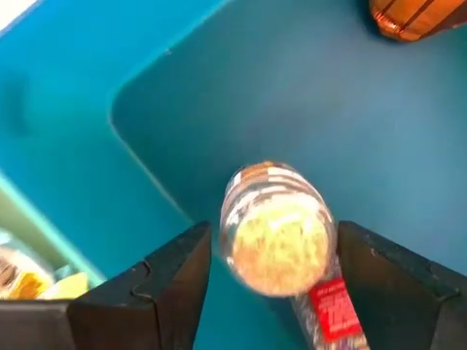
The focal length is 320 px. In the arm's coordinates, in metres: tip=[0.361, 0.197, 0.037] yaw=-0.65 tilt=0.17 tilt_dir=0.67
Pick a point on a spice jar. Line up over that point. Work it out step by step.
Spice jar: at (278, 229)
Spot straight below the gripper: (276, 232)
Gap right in the picture ≈ -0.002 m
Gap up in the picture ≈ 0.007 m
Picture right, in the arm's axes = (cos(yaw), sin(yaw)) = (cos(-0.65), sin(-0.65)) = (0.796, -0.605)
Picture up, in the arm's axes = (-sin(yaw), cos(yaw)) = (0.605, 0.796)
Move = gap right × picture right + gap up × picture up = -0.002 × (0.796, -0.605) + 0.007 × (0.605, 0.796) = (0.003, 0.007) m
Goal = tip + move = (0.361, 0.197) + (0.003, 0.007) = (0.364, 0.204) m
Distance to move = √(0.003² + 0.007²) = 0.008 m
Lined up already (within 0.02 m)? 0.008 < 0.02, so yes
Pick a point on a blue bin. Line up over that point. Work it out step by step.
Blue bin: at (131, 95)
Spot straight below the gripper: (276, 232)
Gap right in the picture ≈ -0.061 m
Gap up in the picture ≈ 0.050 m
Picture right, in the arm's axes = (cos(yaw), sin(yaw)) = (cos(-0.65), sin(-0.65)) = (0.796, -0.605)
Picture up, in the arm's axes = (-sin(yaw), cos(yaw)) = (0.605, 0.796)
Move = gap right × picture right + gap up × picture up = -0.061 × (0.796, -0.605) + 0.050 × (0.605, 0.796) = (-0.018, 0.077) m
Goal = tip + move = (0.361, 0.197) + (-0.018, 0.077) = (0.343, 0.274) m
Distance to move = √((-0.018)² + 0.077²) = 0.079 m
Lined up already (within 0.02 m)? 0.079 ≥ 0.02, so no
